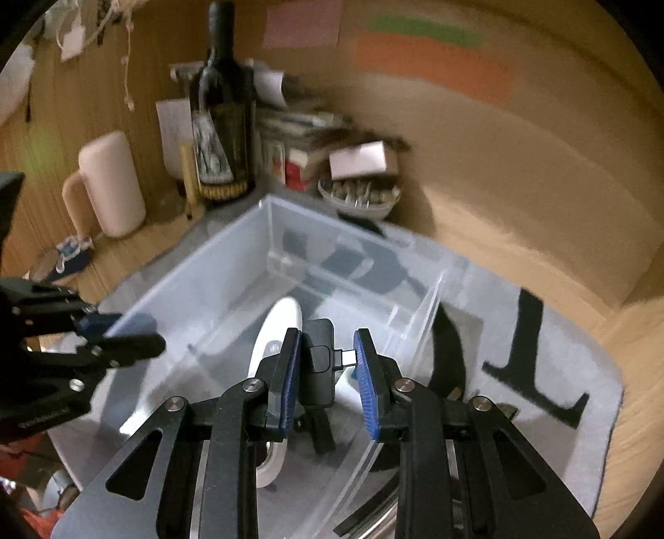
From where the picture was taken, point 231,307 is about 8.8 inches away.
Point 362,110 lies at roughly 12.1 inches from the camera.
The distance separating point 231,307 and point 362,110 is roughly 12.3 inches.
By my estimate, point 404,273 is 7.5 inches from the camera.
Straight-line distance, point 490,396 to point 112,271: 17.7 inches.
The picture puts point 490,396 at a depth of 6.9 inches.
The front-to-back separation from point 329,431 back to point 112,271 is 4.1 inches.
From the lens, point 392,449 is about 5.9 inches away.
